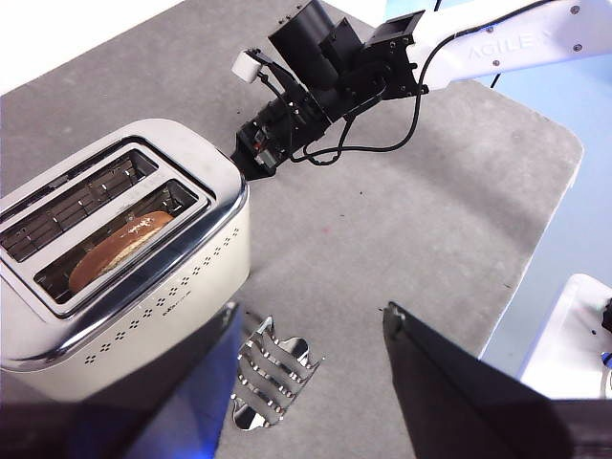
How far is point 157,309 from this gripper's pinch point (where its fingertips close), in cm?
28.1

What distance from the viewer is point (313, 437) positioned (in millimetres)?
465

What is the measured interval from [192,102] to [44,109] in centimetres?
22.0

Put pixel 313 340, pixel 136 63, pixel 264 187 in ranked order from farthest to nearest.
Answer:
pixel 136 63 > pixel 264 187 > pixel 313 340

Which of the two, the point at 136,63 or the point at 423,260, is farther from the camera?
the point at 136,63

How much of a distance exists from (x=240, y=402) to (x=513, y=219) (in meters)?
0.464

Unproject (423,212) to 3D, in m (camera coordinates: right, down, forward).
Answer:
(0.163, -0.026, 0.643)

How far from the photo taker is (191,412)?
0.091 m

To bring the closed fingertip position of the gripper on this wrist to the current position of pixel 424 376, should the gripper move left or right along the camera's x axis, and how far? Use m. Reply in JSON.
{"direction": "right", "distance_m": 0.025}

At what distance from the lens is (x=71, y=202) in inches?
15.68

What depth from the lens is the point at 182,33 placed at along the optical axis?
0.818m

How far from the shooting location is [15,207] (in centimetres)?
37.3

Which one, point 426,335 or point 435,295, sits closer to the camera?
point 426,335

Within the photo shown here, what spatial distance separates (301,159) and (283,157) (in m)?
0.105

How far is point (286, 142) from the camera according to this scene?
516mm

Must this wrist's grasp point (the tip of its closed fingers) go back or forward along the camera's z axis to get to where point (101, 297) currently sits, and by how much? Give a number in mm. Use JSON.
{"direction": "forward", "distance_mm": 203}

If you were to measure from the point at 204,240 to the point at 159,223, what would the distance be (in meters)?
0.044

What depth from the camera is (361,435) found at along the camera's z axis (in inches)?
18.55

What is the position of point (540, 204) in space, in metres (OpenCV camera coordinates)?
(0.350, -0.040, 0.671)

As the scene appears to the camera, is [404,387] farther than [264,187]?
No

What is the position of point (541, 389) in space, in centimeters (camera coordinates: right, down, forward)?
(26.9, 18.8, 51.3)

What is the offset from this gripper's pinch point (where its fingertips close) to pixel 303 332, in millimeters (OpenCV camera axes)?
(-12, 97, 393)

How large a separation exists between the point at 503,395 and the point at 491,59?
1.267 feet

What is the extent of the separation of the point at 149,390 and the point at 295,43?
16.32 inches

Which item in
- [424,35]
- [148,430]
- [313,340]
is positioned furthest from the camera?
[313,340]

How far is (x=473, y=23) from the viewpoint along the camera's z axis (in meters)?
0.382

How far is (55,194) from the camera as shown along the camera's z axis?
0.387 meters
